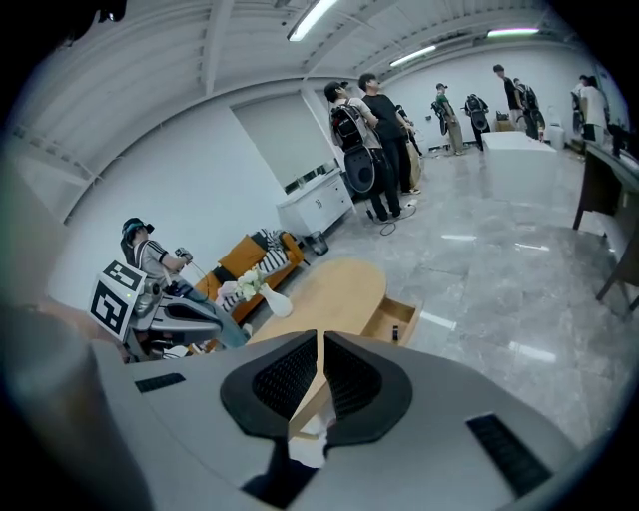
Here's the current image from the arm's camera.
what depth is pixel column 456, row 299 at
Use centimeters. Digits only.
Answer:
73.6
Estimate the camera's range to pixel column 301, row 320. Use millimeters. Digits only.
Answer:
677
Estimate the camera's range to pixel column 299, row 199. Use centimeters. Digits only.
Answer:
182.3
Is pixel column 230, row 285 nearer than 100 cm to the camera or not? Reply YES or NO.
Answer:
NO
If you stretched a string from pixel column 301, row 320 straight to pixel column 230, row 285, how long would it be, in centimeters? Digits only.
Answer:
126.2
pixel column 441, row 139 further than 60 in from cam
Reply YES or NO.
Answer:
YES
